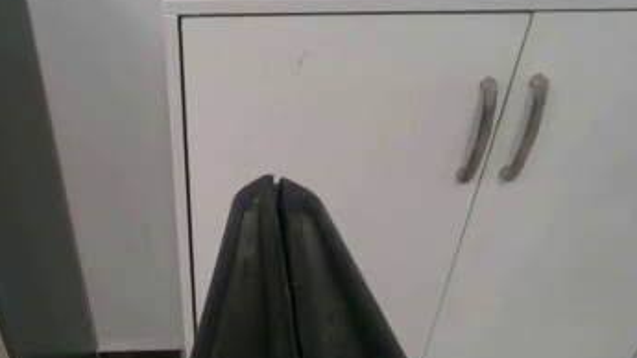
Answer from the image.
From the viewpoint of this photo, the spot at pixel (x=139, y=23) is 67.2 centimeters away.
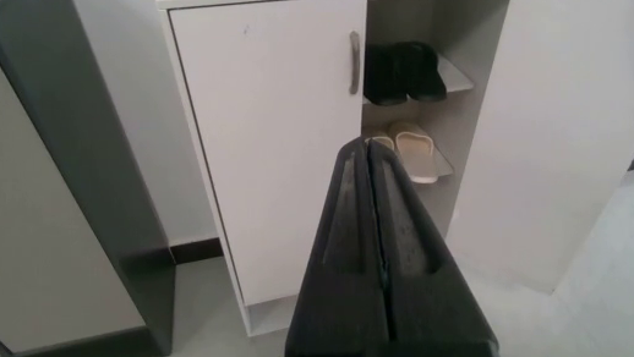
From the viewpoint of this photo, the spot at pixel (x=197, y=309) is 100.8 centimeters away.
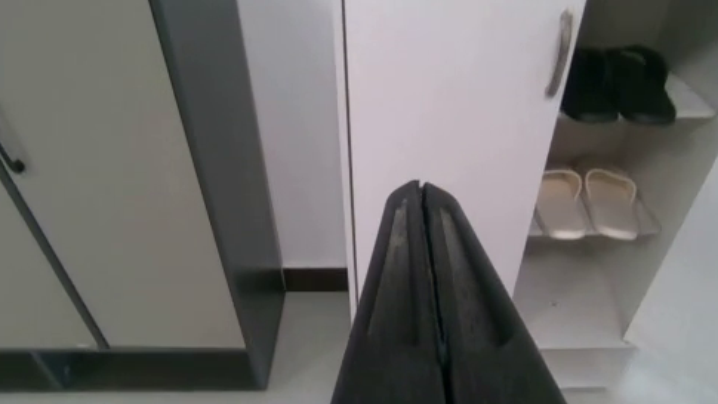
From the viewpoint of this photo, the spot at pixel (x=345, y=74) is 52.5 centimeters away.
